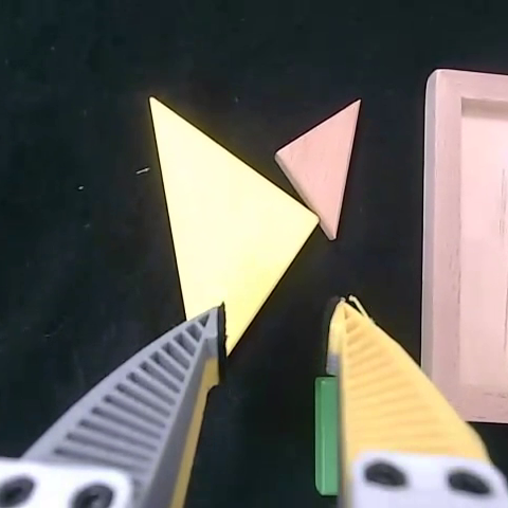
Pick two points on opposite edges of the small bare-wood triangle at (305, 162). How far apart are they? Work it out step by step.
Physical size ≈ 2.5 cm
Edge pixels: (276, 157), (348, 170)
Size in pixels = √((348 - 276)² + (170 - 157)²) = 73 px
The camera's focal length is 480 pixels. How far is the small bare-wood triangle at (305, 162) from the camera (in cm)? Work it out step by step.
Distance from the camera = focal length × physical size / size in pixels = 480 × 2.5 / 73 = 16.4 cm
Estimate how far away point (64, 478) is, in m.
0.073
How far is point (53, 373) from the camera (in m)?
0.150
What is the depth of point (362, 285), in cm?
16.2
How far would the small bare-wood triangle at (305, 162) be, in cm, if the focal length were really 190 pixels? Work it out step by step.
Distance from the camera = focal length × physical size / size in pixels = 190 × 2.5 / 73 = 6.5 cm
